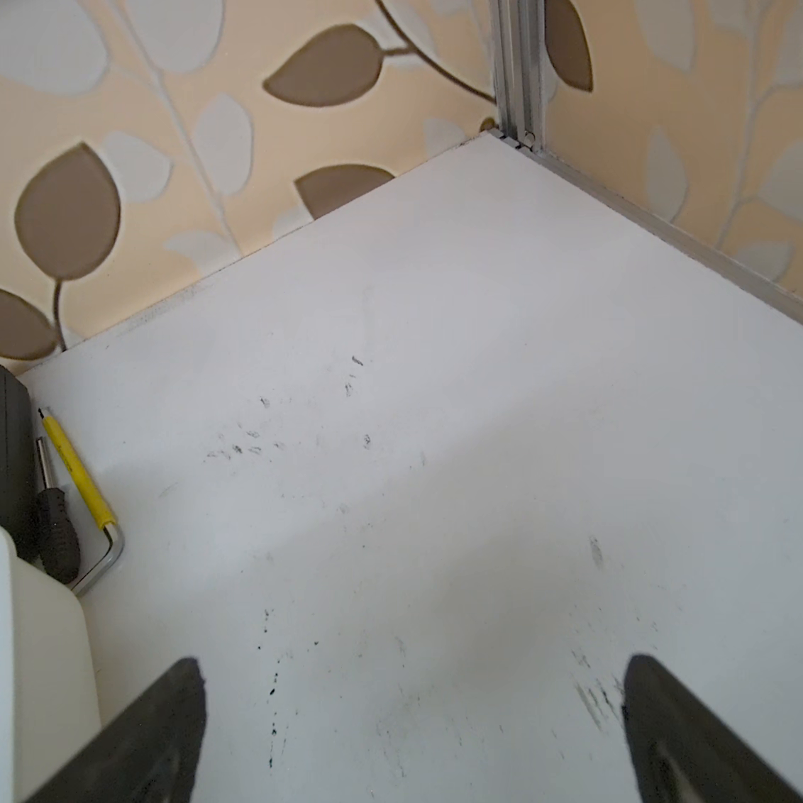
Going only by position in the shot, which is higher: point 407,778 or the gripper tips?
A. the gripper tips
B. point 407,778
A.

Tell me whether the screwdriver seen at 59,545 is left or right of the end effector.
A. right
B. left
B.

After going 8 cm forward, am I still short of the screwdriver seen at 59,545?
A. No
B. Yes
B.

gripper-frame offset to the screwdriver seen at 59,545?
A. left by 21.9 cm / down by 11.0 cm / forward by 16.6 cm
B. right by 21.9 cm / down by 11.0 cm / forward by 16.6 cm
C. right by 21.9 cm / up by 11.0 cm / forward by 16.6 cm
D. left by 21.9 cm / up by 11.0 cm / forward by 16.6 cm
A.

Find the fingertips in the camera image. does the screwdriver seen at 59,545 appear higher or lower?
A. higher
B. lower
A.

